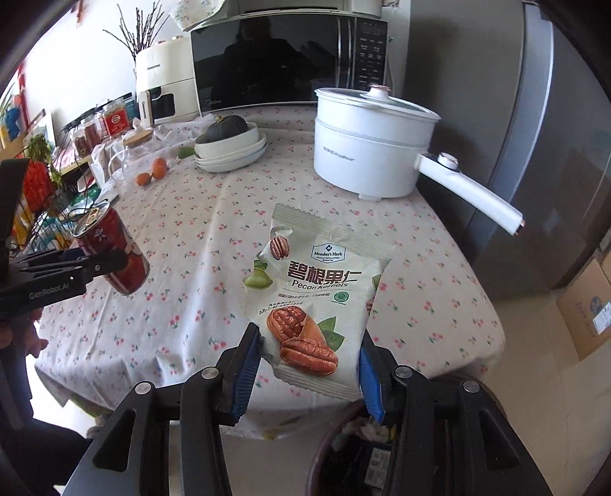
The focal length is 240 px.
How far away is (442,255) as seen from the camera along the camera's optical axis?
1.027 feet

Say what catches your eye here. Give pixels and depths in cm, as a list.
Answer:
- dark round trash bin [344, 454]: 32.3 cm
- white pecan-kernel snack bag [313, 301]: 11.0 cm

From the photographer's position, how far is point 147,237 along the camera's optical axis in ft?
1.10

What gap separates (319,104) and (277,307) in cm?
39.0

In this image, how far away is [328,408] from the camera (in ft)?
0.65

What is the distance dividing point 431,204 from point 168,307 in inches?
25.45

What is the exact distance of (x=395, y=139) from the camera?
0.30 metres

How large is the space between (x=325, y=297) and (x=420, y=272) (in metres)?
0.23

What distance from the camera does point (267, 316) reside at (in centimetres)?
10.9

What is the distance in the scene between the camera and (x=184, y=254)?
12.25 inches

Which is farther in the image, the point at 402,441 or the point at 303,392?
the point at 303,392

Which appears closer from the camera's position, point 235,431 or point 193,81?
point 235,431

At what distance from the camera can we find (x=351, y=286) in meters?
0.11

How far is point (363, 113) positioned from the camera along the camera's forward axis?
0.28 meters

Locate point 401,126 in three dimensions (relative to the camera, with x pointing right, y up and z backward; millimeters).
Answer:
(141, 213, -286)

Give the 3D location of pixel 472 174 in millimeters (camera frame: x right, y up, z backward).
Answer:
(354, 201, -383)

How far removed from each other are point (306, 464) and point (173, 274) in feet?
1.45

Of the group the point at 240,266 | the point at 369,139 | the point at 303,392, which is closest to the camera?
the point at 303,392
